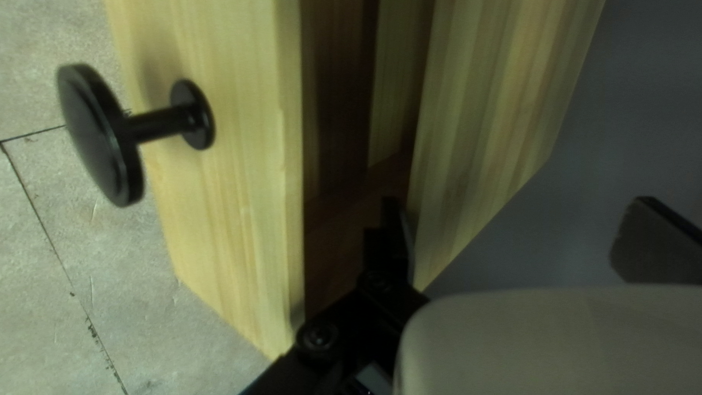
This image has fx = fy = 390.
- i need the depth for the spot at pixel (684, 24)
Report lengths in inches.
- The camera is 11.6 in from the spot at pixel (684, 24).
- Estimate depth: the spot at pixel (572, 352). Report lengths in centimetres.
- 6.8 cm or so.
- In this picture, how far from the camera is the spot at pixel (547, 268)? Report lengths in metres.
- Maybe 0.415 m.
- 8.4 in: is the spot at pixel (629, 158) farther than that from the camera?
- Yes.
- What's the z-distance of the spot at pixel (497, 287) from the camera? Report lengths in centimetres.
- It's 46.3 cm away.
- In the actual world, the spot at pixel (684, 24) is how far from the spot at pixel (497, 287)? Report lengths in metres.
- 0.302 m or so.
